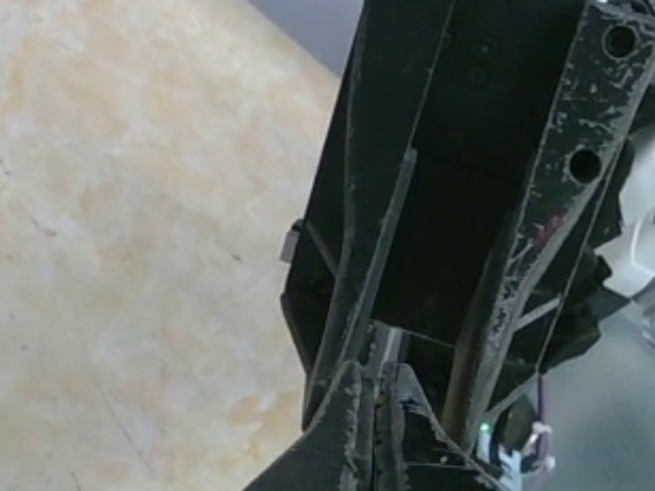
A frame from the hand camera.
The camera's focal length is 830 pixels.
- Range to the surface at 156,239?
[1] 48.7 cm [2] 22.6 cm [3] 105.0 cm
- 1
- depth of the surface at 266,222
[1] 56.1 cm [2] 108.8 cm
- 1
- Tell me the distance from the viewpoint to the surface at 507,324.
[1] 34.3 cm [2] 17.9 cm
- 2
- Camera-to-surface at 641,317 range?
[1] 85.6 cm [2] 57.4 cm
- 1
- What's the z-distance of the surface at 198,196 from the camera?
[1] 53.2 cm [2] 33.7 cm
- 1
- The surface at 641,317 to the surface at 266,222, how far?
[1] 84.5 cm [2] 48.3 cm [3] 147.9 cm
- 2
